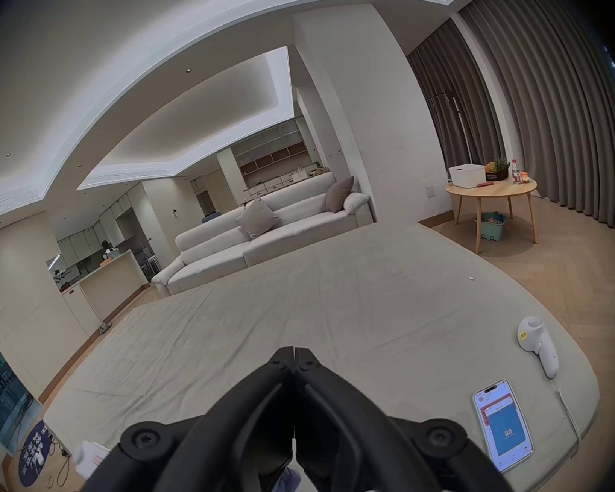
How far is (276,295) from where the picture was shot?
0.753 m

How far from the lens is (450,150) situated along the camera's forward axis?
286.3cm

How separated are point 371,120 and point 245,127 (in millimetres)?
4388

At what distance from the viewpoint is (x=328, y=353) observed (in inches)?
16.79

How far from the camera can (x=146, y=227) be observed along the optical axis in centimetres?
444.3

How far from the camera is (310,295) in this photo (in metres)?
0.671

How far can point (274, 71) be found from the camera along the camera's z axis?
2748 millimetres

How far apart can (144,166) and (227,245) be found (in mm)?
3696

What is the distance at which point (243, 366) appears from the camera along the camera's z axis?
458 mm

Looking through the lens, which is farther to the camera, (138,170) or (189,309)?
(138,170)

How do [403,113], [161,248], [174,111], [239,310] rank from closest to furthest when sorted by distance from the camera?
[239,310], [403,113], [174,111], [161,248]

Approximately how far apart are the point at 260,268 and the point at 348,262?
19.80 inches

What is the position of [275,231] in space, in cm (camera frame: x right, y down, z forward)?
(-34.5, -15.5, 230.5)

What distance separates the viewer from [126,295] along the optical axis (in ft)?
10.895

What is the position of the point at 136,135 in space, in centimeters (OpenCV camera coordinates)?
(-275.4, -190.4, 247.3)

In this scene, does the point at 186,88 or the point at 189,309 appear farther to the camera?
the point at 186,88

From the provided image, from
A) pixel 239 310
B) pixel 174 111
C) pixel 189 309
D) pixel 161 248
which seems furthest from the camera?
pixel 161 248

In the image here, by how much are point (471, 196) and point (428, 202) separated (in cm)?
68.5

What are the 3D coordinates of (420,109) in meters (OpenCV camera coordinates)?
(1.037, -1.240, 1.527)

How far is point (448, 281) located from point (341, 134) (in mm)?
1873

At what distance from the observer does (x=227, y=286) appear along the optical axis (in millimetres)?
1008

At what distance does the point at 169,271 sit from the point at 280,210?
5.329 ft
